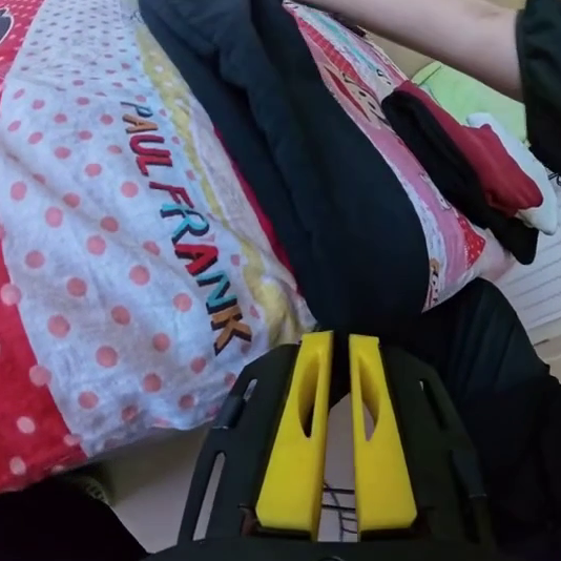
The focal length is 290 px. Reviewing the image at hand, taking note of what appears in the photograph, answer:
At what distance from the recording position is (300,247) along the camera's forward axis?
0.617 ft

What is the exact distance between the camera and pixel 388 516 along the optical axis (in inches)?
1.90

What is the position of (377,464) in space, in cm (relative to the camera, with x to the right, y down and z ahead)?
(2.3, 4.6, 6.1)

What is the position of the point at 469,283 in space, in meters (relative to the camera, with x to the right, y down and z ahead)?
(0.356, -0.008, 0.493)

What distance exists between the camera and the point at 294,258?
0.187m

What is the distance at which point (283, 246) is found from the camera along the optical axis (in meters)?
0.191

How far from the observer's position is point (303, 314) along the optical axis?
0.194 metres

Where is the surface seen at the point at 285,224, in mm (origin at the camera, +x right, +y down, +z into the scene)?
(2, -36, 190)

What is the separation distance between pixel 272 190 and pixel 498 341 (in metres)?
0.451

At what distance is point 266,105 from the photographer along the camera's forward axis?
0.640 feet

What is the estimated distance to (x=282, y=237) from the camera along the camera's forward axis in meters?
0.191

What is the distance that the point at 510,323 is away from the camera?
0.419m

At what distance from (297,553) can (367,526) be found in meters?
0.018

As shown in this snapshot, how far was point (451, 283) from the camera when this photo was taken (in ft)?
1.317
